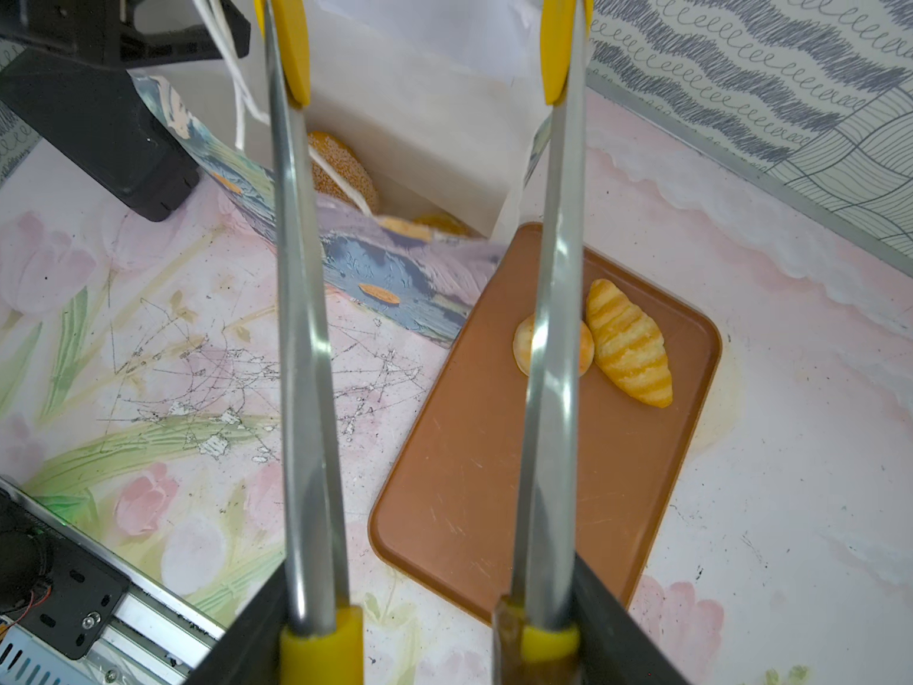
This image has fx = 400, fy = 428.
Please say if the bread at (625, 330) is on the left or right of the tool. right
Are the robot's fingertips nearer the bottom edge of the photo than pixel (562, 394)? yes
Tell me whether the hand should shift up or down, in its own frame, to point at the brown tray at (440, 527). down
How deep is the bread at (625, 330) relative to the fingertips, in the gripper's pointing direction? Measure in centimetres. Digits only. 31.0
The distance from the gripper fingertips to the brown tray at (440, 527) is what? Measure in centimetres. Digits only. 33.3
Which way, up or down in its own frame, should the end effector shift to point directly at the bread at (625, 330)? down
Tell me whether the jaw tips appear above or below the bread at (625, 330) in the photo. below
